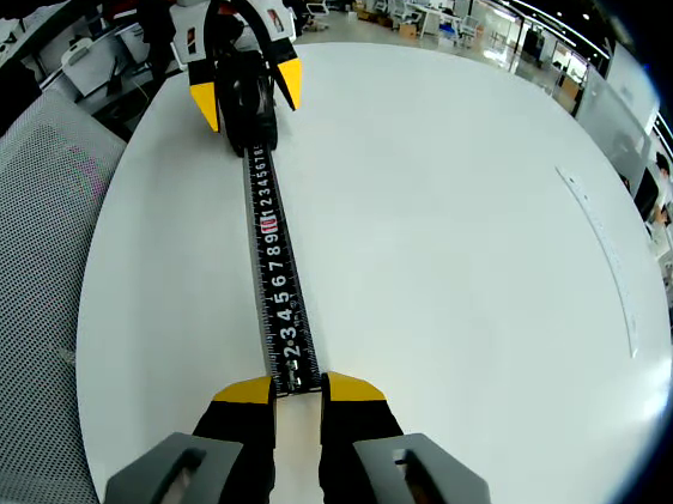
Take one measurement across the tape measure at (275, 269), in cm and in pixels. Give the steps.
Real span ≈ 2.4 cm
Opposite edges: (254, 274), (294, 265)
Apparent span = √((294 - 254)² + (274 - 265)²) = 41 px
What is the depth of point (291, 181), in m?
0.189
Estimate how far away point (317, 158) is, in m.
0.199
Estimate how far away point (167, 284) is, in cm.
15.6
